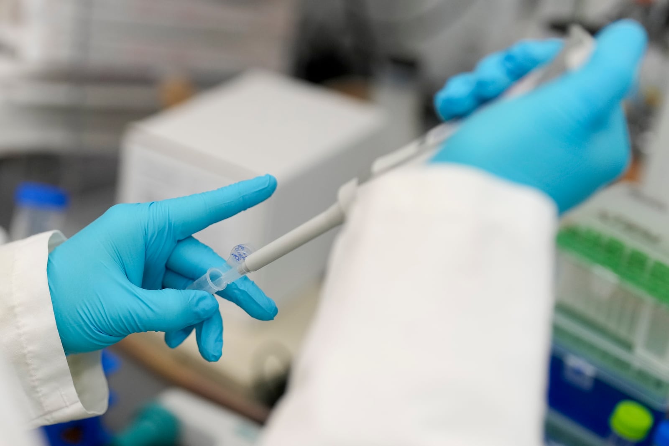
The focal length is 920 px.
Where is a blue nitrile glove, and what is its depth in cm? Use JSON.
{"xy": [145, 265], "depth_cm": 51.1}
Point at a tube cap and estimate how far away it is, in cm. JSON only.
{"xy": [41, 196], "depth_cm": 68.7}
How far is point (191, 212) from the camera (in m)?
0.491
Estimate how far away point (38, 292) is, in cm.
46.5
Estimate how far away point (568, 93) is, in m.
0.449
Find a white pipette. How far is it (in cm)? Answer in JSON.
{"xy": [379, 166], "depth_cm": 47.8}
